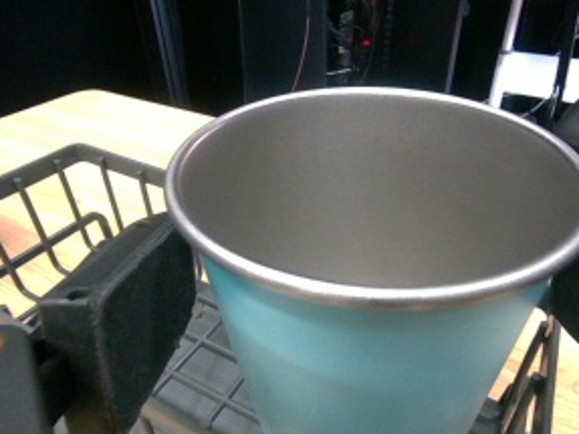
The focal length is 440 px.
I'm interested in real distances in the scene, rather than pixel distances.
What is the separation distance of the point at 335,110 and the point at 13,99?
134.0 cm

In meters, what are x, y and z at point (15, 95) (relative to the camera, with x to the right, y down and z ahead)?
(-0.712, -0.317, 1.202)

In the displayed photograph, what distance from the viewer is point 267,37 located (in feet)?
4.437

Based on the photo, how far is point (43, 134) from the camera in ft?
1.625

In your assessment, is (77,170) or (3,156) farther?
(3,156)

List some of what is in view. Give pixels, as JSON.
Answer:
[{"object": "blue cup", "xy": [356, 374]}]

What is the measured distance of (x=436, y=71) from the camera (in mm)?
1518

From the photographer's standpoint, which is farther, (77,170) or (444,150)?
(77,170)

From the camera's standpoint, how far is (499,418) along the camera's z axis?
0.181 metres

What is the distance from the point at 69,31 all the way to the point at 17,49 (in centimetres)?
15.3

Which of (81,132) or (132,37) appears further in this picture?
(132,37)

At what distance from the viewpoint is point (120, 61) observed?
141.5 centimetres

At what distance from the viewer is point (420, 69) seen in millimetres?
1621

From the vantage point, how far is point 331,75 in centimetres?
193.5

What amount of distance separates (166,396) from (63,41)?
133.3 cm

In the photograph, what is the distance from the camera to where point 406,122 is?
0.367 ft

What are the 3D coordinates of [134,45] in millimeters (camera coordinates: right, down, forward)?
(-490, -547, 1435)

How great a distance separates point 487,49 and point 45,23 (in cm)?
152.2
